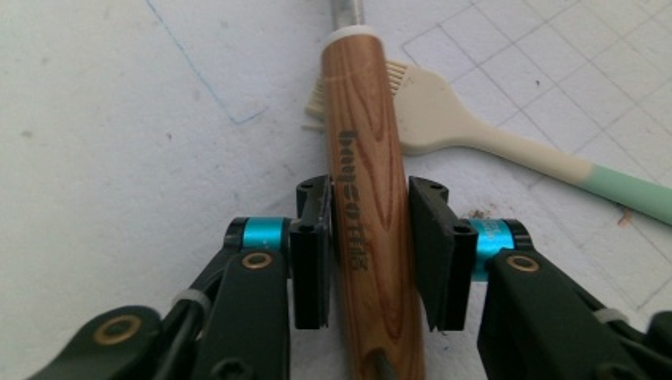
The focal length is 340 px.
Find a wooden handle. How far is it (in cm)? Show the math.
Location: (379, 293)
Opposite edges: (335, 212), (407, 204)
Size in pixels = sqrt((407 - 335)^2 + (212 - 204)^2) = 72 px
Real size: about 1.8 cm
Distance = focal length * real size / size in pixels = 340 * 1.8 / 72 = 8.5 cm
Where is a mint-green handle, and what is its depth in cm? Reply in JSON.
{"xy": [642, 195], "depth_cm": 11.1}
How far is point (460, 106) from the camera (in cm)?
12.1
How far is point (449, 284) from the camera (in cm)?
6.9
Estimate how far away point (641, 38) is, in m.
0.139
